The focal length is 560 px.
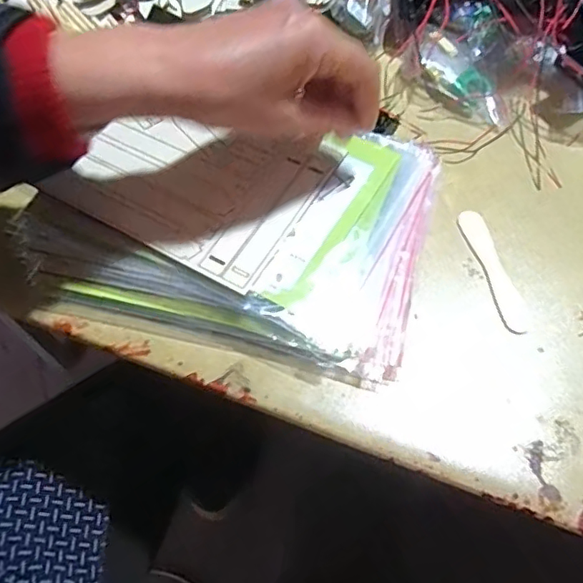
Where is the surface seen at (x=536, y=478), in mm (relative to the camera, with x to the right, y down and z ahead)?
(131, 99, 304)

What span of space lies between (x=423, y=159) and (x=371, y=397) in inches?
6.58

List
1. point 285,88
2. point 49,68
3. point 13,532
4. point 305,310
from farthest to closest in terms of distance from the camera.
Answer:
point 13,532 → point 305,310 → point 285,88 → point 49,68

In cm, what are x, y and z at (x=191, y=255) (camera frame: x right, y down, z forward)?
(-6.0, -2.2, 33.7)

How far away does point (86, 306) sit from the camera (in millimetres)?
356

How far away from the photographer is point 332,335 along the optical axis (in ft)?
1.053

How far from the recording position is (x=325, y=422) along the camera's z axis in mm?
324

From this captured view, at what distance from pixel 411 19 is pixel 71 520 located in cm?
49.0

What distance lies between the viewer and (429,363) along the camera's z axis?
13.29 inches

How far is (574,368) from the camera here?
0.331m

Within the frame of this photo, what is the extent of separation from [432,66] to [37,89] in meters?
0.306

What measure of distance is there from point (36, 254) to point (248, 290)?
0.464ft

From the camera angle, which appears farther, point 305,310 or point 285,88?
point 305,310

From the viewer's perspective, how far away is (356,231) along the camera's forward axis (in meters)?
0.351

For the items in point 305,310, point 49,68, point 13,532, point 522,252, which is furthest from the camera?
point 13,532

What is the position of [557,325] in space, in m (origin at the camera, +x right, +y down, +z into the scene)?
(0.164, 0.020, 0.345)

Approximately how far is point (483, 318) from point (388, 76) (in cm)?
22.4

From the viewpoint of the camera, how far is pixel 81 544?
1.512 feet

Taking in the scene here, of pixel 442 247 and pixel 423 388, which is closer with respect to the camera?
pixel 423 388

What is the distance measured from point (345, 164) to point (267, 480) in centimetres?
72.8

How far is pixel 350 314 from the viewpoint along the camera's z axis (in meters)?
0.327

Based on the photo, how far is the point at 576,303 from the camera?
0.351m

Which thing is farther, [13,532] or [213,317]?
[13,532]
